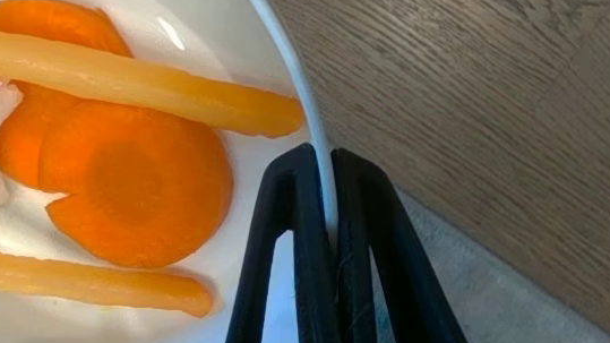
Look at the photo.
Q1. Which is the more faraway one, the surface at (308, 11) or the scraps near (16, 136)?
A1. the surface at (308, 11)

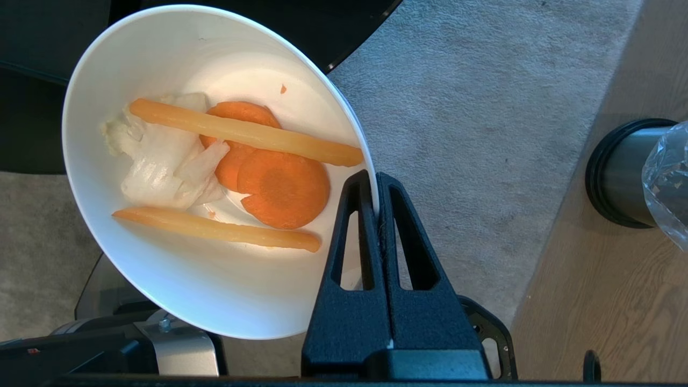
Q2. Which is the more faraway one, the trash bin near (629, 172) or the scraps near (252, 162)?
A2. the trash bin

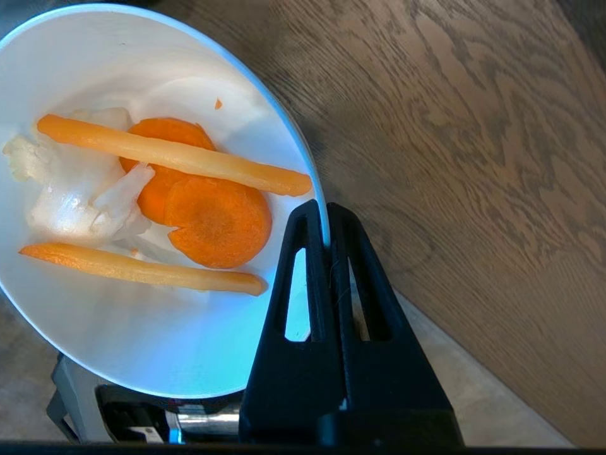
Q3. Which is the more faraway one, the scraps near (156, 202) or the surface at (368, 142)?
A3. the surface at (368, 142)

